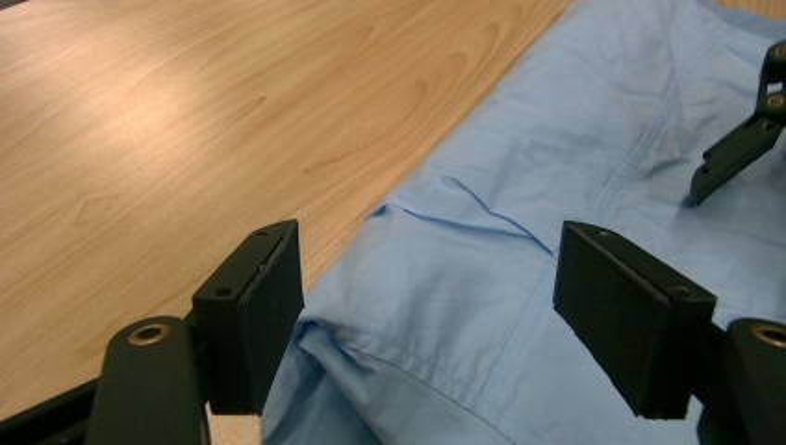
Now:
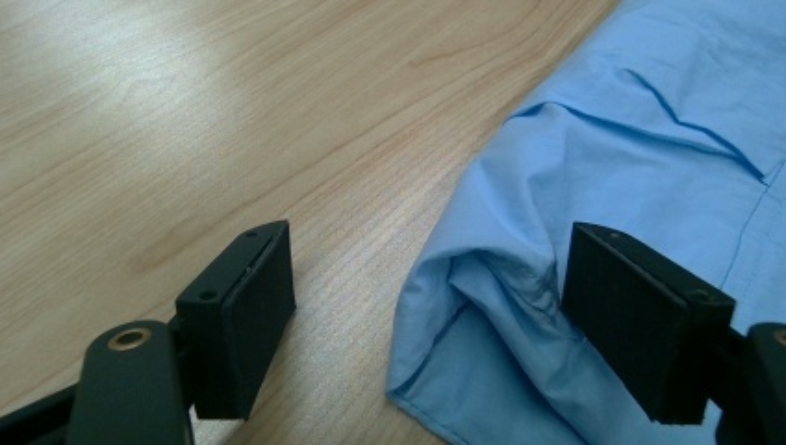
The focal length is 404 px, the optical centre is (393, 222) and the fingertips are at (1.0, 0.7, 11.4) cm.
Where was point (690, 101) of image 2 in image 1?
[501, 195]
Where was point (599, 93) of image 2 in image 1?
[427, 197]
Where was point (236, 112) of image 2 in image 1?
[164, 222]
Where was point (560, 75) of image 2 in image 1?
[406, 180]
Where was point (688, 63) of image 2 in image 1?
[500, 166]
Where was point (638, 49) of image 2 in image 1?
[459, 158]
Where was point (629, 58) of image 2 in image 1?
[450, 167]
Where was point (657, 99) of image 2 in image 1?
[473, 197]
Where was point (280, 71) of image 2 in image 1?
[202, 184]
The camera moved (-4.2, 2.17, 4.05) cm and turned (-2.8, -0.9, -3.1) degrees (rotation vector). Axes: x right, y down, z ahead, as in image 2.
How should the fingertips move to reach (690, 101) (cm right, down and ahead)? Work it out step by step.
Match in image 1: (501, 195)
Lens distortion: small
With the camera's turn undone = (501, 195) rotated by (2.8, 0.9, 3.1) degrees = (510, 181)
Parallax in x = 510 − 690 = -180 px
Pixels from centre = 510 − 393 = 117 px
Depth = (focal length × move right − pixels from centre × move ahead) / parallax = (404 × (-4.2) − 117 × 4.05) / (-180) = (-1696.8 − 473.85) / (-180) = -2170.65 / (-180) = 12.1 cm
Right of the camera = (x − centre x) × depth / focal length = (690 − 393) × 12.1 / 404 = 8.9 cm
Down from the camera = (y − centre y) × depth / focal length = (101 − 222) × 12.1 / 404 = -3.6 cm
From the fingertips = (right, down, depth) − fingertips = (8.9, -3.6, 12.1) − (1.0, 0.7, 11.4) = (7.9, -4.3, 0.7) cm
Would closing now pinch that exact spot? no
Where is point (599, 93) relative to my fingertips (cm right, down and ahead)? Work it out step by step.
Match in image 1: (427, 197)
Lens distortion: small
With the camera's turn undone = (427, 197) rotated by (2.8, 0.9, 3.1) degrees = (435, 179)
Parallax in x = 435 − 599 = -164 px
Pixels from centre = 435 − 393 = 42 px
Depth = (focal length × move right − pixels from centre × move ahead) / parallax = (404 × (-4.2) − 42 × 4.05) / (-164) = (-1696.8 − 170.1) / (-164) = -1866.9 / (-164) = 11.4 cm
Right of the camera = (x − centre x) × depth / focal length = (599 − 393) × 11.4 / 404 = 5.8 cm
Down from the camera = (y − centre y) × depth / focal length = (93 − 222) × 11.4 / 404 = -3.6 cm
From the fingertips = (right, down, depth) − fingertips = (5.8, -3.6, 11.4) − (1.0, 0.7, 11.4) = (4.8, -4.3, 0.0) cm
Would closing now pinch that exact spot? no
